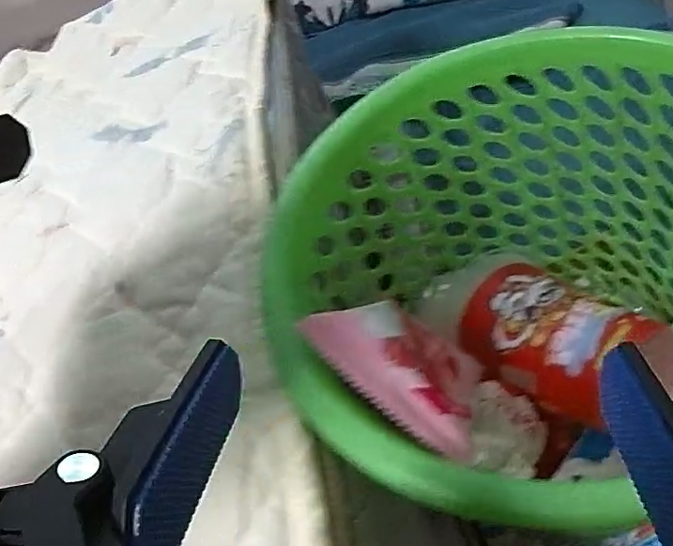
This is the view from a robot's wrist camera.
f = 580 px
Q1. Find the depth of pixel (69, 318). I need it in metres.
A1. 0.290

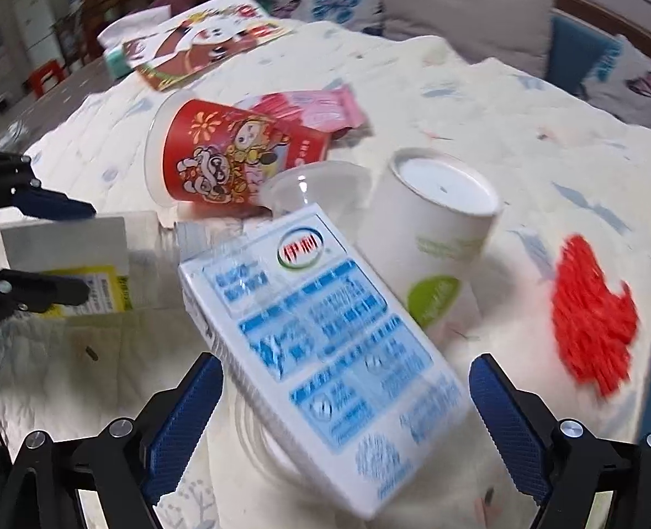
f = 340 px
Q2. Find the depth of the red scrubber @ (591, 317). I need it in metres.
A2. 0.136

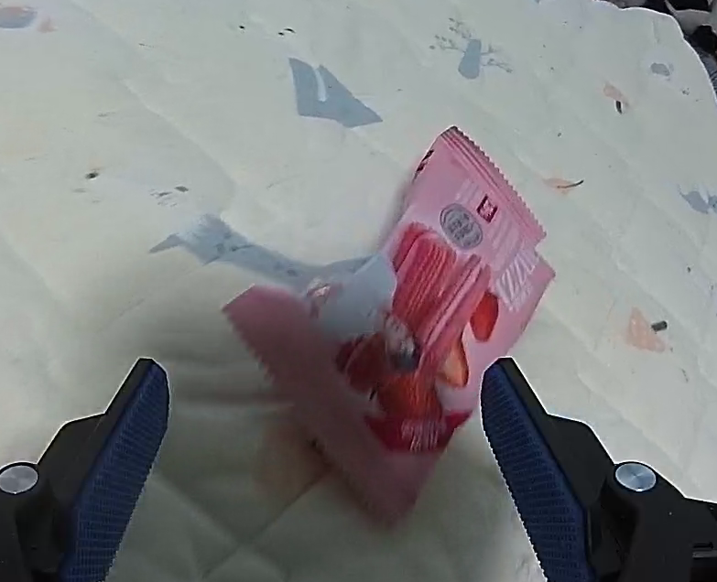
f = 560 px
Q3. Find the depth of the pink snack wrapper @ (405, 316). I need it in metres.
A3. 0.157

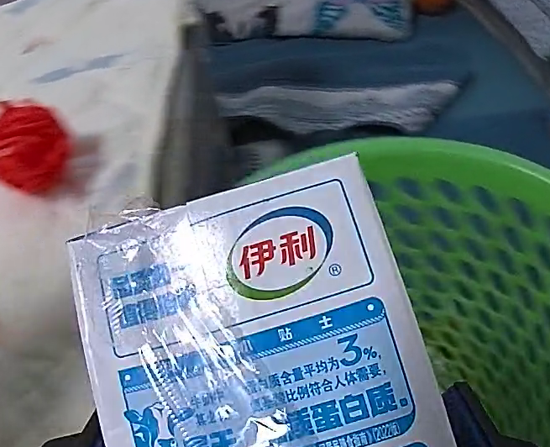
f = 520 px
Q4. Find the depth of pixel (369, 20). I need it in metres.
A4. 0.996

